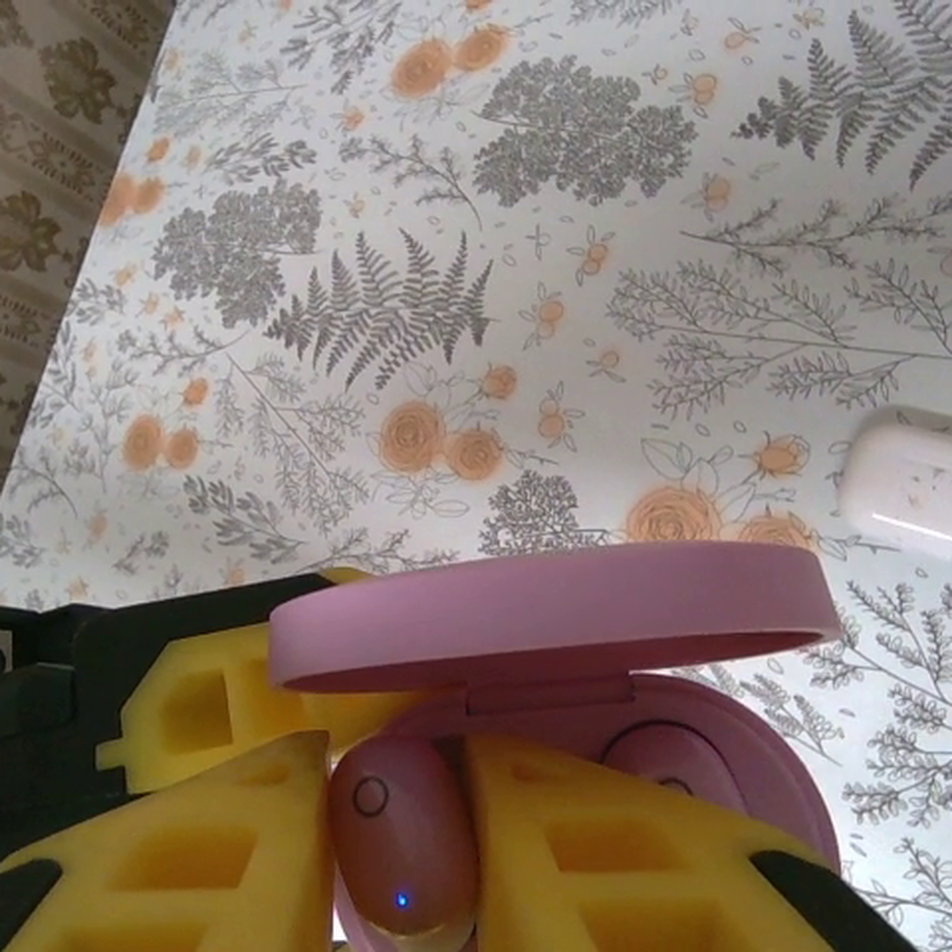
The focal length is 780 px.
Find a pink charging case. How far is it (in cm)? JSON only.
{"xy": [530, 645], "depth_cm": 6.6}
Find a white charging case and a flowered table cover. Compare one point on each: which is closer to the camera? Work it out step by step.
White charging case: pixel (923, 490), depth ≈ 28.1 cm
Flowered table cover: pixel (455, 278), depth ≈ 43.3 cm
Compare the depths: 28.1 < 43.3
Closer: white charging case
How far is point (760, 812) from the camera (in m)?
0.085
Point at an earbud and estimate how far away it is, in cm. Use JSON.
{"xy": [407, 851], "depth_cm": 7.7}
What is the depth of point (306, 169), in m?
0.515
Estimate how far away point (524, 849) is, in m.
0.064
